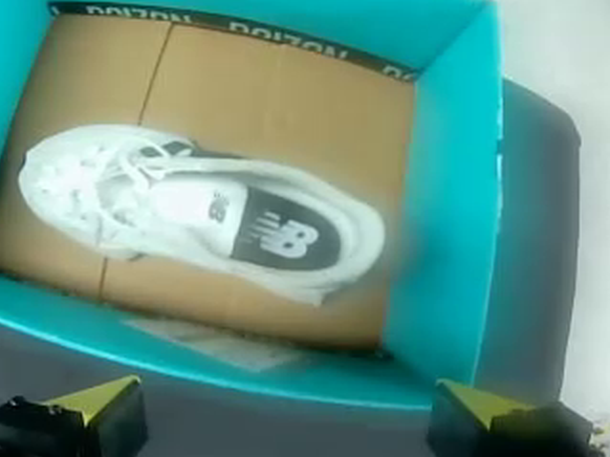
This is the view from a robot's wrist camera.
With the gripper opened to 40 mm, will the white shoe near <129, 192> fit between the fingers?
Answer:
no
